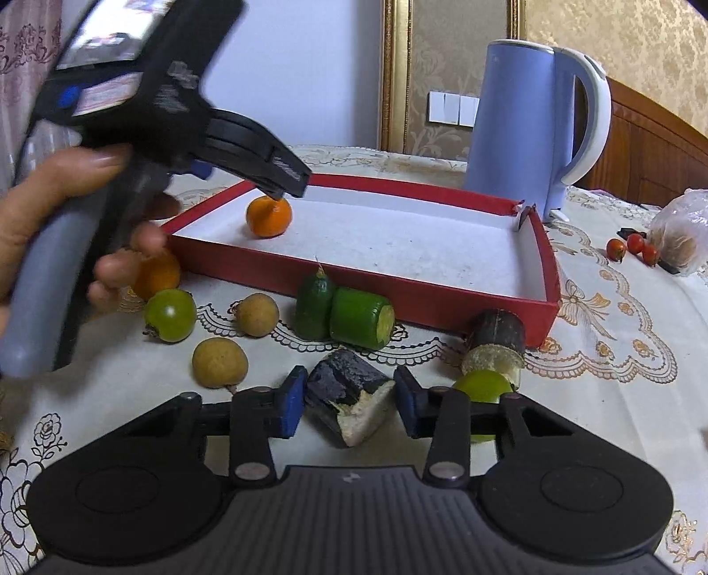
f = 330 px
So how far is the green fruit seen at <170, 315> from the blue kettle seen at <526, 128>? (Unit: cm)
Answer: 40.1 cm
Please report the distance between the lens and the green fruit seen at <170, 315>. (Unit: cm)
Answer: 17.9 cm
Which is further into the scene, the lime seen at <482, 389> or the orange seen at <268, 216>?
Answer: The orange
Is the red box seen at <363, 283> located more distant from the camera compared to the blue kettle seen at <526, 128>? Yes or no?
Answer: No
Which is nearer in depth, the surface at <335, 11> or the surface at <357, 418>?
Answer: The surface at <357, 418>
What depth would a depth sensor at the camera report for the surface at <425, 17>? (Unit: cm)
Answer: 64.0 cm
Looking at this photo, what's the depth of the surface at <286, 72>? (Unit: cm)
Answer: 82.3 cm
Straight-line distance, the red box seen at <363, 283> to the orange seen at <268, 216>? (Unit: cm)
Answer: 13.7 cm
